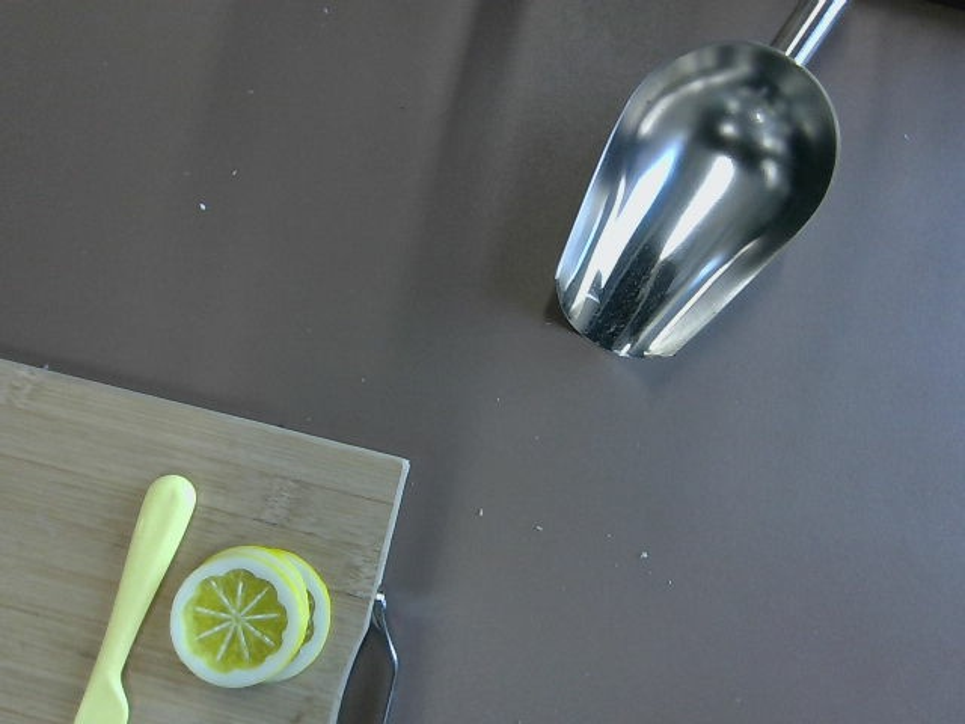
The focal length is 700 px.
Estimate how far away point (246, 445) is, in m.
0.326
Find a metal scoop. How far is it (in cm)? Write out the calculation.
Location: (694, 196)
Edge pixels: (616, 121), (811, 218)
Size in pixels = √((811 − 616)² + (218 − 121)²) = 218 px
Real size ≈ 10.0 cm
Depth = focal length × real size ÷ size in pixels = 700 × 10.0 ÷ 218 = 32.1 cm
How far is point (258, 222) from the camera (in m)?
0.351
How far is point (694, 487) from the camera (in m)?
0.339
